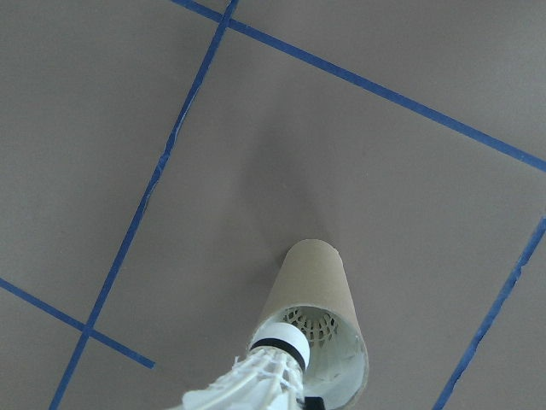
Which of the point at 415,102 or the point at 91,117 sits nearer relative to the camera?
the point at 415,102

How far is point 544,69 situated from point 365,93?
18.1 centimetres

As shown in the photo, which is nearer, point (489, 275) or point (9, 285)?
point (489, 275)

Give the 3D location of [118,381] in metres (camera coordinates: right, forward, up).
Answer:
(-0.187, 0.484, -0.203)

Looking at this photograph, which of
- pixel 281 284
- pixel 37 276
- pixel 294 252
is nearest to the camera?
pixel 281 284

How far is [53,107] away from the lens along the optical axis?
47.4cm

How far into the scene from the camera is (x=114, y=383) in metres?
0.48

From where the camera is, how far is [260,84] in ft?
1.46

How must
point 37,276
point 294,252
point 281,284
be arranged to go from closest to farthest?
point 281,284 < point 294,252 < point 37,276

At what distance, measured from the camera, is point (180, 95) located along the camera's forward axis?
17.92 inches

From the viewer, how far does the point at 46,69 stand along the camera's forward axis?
47.2 cm

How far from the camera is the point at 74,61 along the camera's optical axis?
18.41 inches

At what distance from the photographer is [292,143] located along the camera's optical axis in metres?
0.44

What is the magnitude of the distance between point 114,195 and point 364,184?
11.33 inches

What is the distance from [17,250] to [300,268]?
377mm

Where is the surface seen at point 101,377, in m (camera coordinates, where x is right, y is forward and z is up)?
(-0.208, 0.486, -0.200)

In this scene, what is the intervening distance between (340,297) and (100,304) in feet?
1.10

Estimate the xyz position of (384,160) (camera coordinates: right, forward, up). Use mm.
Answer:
(120, 433, 57)

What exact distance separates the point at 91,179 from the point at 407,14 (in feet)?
1.30

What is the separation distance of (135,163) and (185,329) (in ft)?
0.66

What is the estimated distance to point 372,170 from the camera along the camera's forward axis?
0.43 metres

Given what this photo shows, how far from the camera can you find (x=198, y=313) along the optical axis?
467 millimetres

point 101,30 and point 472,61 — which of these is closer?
point 472,61
